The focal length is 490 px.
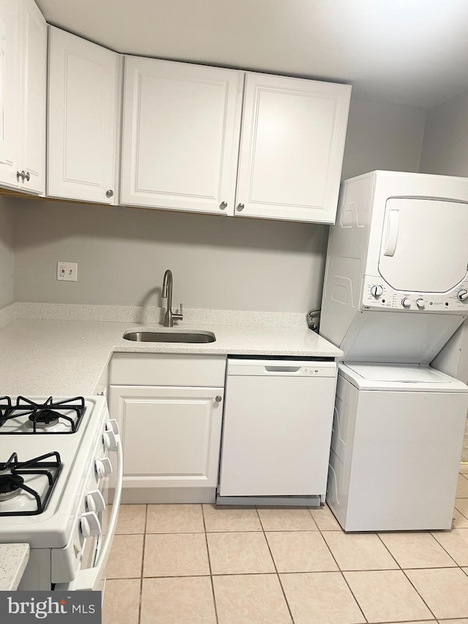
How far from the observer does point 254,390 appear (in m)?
2.43

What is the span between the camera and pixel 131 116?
2.35m

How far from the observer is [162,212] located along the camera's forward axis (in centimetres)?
278

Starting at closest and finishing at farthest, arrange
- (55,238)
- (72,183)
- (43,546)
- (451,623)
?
(43,546) → (451,623) → (72,183) → (55,238)

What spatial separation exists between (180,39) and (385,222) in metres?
1.23

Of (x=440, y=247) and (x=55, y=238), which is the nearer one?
(x=440, y=247)

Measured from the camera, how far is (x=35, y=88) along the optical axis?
1.95 m

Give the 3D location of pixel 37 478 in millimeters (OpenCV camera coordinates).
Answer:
(-421, 356, 1049)

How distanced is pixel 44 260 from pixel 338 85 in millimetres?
1816

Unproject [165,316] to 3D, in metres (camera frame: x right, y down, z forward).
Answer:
(-0.39, 0.02, 2.77)

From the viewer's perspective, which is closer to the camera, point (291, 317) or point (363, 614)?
point (363, 614)

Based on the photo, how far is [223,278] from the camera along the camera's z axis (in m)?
2.91

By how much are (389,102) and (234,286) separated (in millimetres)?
1404

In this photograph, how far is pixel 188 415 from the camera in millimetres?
2439

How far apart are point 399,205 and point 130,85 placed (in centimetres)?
139

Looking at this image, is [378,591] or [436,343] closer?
[378,591]

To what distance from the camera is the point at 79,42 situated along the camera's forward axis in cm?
215

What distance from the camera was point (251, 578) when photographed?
2039 mm

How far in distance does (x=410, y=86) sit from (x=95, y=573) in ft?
8.60

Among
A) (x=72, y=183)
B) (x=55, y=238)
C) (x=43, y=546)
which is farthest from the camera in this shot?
(x=55, y=238)

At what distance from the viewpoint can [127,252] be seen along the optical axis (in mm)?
2797

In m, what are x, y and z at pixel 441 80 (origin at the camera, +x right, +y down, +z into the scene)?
(1.04, -1.16, 2.45)

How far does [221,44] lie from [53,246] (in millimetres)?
1372
